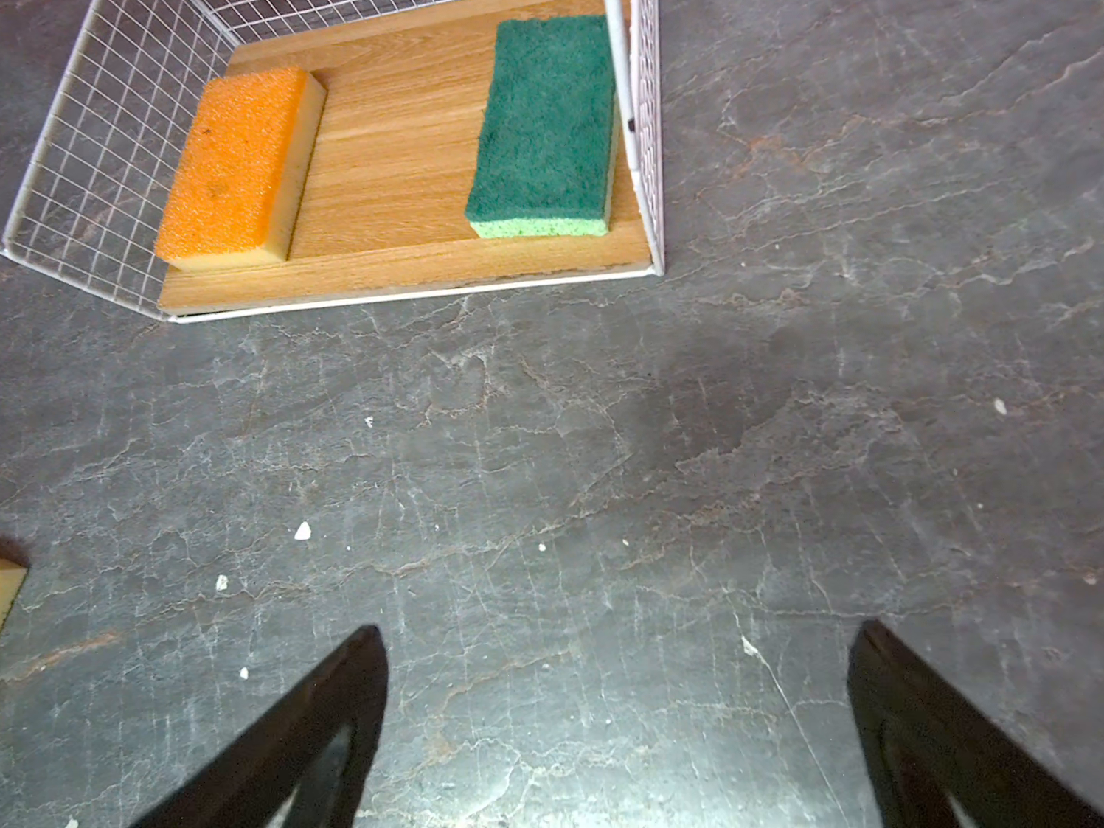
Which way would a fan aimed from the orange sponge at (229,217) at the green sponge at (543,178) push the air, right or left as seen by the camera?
right
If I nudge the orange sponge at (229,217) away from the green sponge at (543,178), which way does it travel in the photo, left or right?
left
